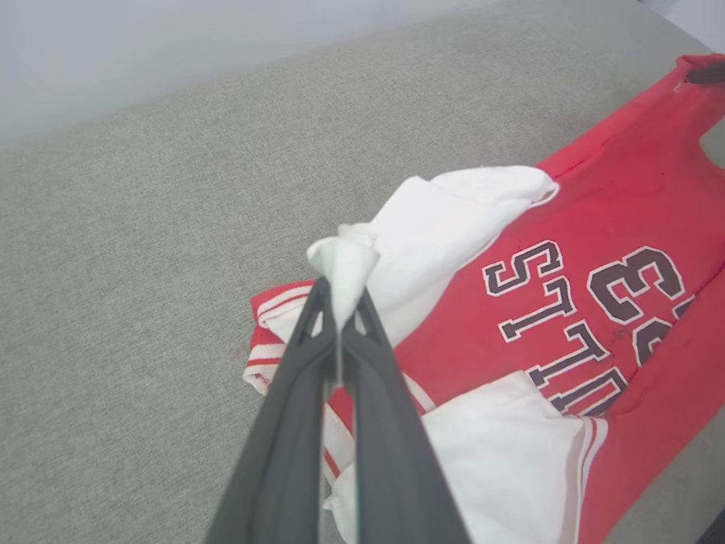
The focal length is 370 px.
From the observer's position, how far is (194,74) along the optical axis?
1.598ft

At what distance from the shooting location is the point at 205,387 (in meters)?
0.21

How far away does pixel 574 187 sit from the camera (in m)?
0.29

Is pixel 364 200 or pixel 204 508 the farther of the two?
pixel 364 200

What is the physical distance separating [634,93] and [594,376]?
32.4cm

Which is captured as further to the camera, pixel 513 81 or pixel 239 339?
pixel 513 81

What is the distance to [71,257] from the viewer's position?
244 millimetres

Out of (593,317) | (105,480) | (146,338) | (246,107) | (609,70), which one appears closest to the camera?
(105,480)

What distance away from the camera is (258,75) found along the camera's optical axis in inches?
13.86

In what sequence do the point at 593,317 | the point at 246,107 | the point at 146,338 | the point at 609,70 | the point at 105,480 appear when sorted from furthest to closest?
the point at 609,70 → the point at 246,107 → the point at 593,317 → the point at 146,338 → the point at 105,480

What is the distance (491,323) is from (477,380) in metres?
0.04

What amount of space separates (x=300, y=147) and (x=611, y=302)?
264mm

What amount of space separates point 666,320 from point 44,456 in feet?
1.33

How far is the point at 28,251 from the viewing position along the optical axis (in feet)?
0.80

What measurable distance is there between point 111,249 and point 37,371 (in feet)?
0.28

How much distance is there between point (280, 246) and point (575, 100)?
0.33m

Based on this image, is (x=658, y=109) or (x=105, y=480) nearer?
(x=105, y=480)

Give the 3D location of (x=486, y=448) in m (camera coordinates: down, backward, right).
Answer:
(0.098, -0.209, 0.069)

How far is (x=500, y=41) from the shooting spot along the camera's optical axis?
0.41 m

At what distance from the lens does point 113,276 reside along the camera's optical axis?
0.24 meters

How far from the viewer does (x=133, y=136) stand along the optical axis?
0.30 meters

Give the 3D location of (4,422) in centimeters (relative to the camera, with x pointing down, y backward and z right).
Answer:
(8.5, -19.7, -20.0)

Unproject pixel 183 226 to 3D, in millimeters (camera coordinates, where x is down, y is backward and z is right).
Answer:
(-33, -260, -127)
